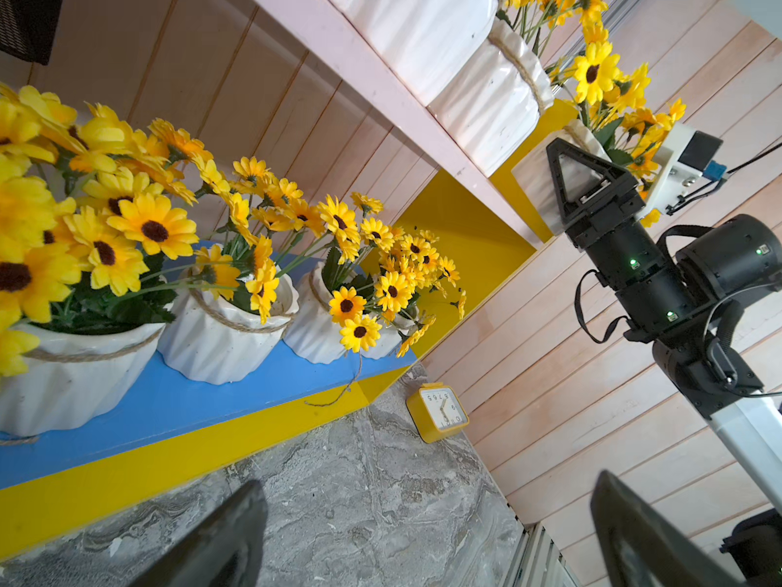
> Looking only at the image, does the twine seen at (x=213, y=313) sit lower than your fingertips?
No
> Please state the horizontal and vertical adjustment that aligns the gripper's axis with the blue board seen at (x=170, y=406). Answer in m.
Left by 0.194 m, down by 0.089 m
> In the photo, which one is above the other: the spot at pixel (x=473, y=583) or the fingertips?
The fingertips
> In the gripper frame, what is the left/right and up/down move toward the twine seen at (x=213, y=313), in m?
Left by 0.157 m, down by 0.028 m
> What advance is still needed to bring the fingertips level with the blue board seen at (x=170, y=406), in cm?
12.5 cm
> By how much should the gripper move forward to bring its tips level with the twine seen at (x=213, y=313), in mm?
149 mm
